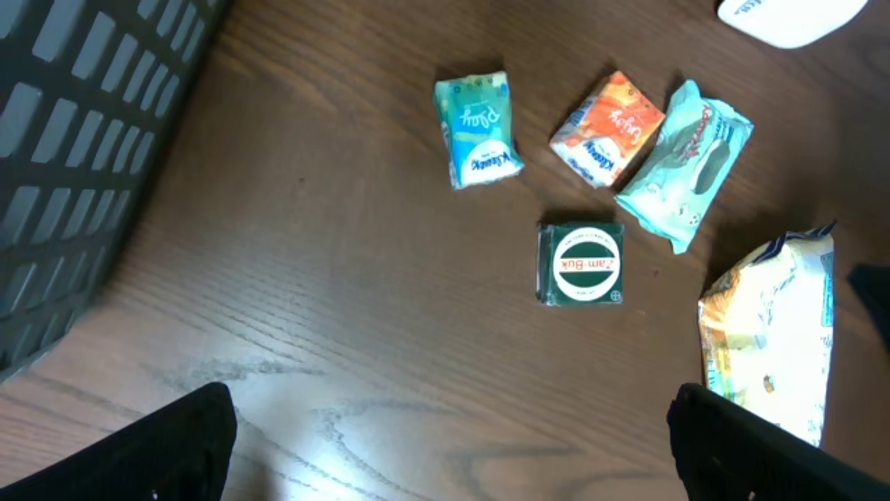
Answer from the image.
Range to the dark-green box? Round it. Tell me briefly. It's roughly 34 centimetres from the lens.
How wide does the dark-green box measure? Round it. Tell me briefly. About 7 centimetres.
